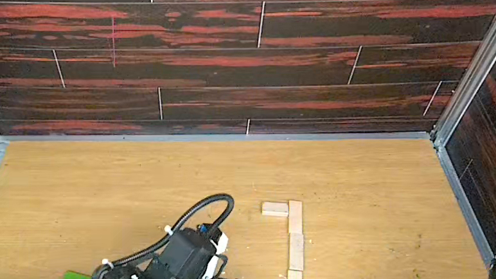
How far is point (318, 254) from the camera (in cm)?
99.5
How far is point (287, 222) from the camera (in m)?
1.043
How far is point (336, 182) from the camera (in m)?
1.130
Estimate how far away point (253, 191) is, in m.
1.102
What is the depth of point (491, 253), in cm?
105.5
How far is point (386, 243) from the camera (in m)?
1.028
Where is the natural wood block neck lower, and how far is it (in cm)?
(296, 245), 100.6 cm
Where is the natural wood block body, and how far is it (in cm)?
(295, 277), 96.0 cm
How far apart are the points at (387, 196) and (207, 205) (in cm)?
63.4
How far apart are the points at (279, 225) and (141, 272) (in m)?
0.490
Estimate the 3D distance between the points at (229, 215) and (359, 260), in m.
0.426
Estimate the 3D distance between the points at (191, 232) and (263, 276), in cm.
35.7
